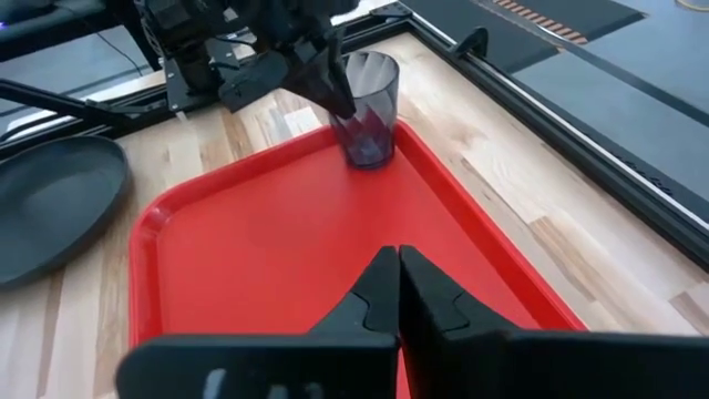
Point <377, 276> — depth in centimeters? 8.1
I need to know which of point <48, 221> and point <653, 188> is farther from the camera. point <48, 221>
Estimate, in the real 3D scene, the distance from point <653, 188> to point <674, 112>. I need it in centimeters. 165.8
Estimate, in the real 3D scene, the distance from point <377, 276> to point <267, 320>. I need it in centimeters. 28.4
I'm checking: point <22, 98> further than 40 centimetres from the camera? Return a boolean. True
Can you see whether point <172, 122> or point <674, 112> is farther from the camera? point <674, 112>
